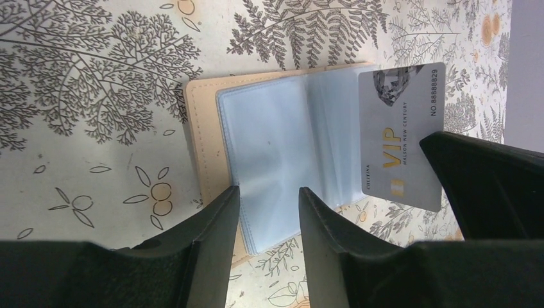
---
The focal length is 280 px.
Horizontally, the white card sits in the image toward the right.
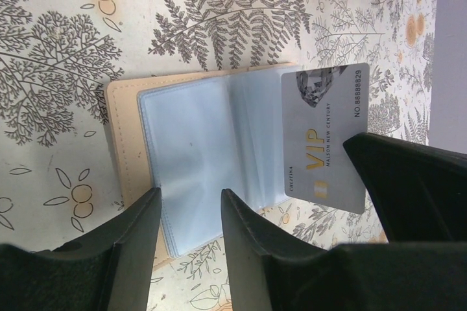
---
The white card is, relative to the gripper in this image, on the right.
